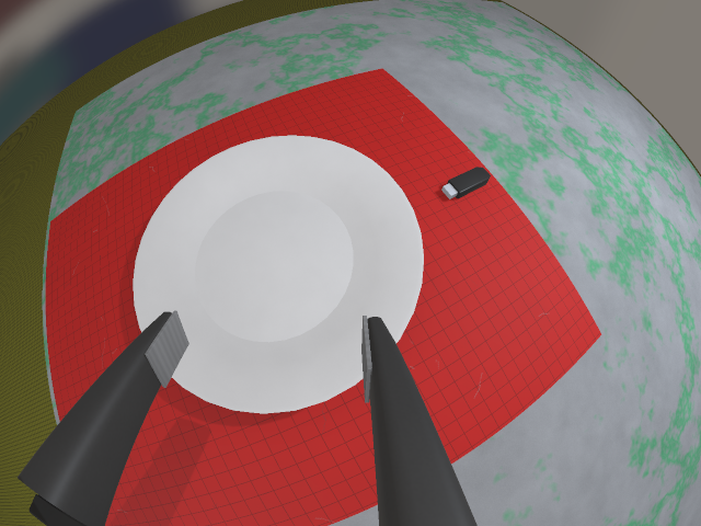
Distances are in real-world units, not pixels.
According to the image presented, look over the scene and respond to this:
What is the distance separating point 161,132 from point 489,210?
34.4 cm

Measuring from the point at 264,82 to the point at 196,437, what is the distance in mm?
353

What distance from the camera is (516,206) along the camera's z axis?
0.744 feet

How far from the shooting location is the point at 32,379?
947 millimetres

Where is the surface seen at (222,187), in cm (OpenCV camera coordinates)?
(-10.1, -5.9, 22.0)

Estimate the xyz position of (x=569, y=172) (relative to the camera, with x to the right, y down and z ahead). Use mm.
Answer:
(227, -94, 248)

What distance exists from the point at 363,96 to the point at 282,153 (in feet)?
0.404

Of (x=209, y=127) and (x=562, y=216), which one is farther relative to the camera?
(x=209, y=127)

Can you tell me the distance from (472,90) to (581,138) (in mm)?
150

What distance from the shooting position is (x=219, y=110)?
28.1 cm

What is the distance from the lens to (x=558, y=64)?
36.1 cm

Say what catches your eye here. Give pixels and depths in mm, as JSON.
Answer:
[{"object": "plate", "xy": [279, 270], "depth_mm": 199}, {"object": "plug", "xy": [466, 183], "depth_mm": 224}]

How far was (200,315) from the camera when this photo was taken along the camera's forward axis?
184mm

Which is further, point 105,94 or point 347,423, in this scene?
point 105,94

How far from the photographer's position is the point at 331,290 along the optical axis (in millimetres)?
193

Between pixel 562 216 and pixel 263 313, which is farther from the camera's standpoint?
pixel 562 216

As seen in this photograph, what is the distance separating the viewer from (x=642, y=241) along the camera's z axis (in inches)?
8.50

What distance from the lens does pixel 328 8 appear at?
412mm
